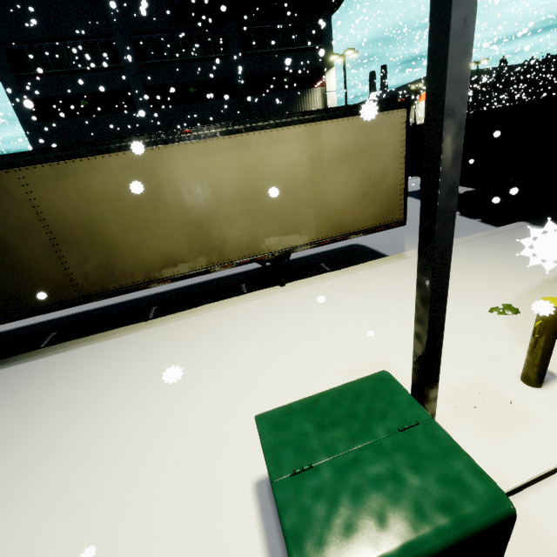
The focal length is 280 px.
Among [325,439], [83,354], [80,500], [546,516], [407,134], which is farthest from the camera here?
[407,134]

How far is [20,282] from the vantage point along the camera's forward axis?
5277mm

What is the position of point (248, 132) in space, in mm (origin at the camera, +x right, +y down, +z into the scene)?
(-586, -2846, 5438)

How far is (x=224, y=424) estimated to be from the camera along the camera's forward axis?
11.9ft

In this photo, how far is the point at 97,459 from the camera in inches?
136

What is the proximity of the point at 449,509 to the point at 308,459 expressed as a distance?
90 cm

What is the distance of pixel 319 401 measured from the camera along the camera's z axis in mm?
2537

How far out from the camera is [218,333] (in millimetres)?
5594

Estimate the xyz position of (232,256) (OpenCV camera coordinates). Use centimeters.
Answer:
(-102, -50, 623)

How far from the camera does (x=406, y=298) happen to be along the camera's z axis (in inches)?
224

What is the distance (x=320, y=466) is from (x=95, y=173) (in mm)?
5685

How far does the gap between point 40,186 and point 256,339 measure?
4.65 metres

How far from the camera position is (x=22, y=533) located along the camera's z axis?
9.23 ft

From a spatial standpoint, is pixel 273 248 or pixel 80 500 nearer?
pixel 80 500

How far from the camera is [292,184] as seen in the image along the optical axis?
6031 millimetres

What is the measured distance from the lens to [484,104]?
50.5 metres

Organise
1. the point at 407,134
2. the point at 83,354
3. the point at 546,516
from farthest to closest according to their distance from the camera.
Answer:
the point at 407,134 → the point at 83,354 → the point at 546,516

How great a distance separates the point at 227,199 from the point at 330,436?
481 centimetres

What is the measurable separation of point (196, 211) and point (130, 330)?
3.06m

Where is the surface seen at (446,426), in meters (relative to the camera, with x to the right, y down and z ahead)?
(1.90, 1.67, 3.15)

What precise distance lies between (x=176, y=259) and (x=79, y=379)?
2.76 m

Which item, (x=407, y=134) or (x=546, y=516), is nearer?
(x=546, y=516)

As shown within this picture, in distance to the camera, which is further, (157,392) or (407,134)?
(407,134)
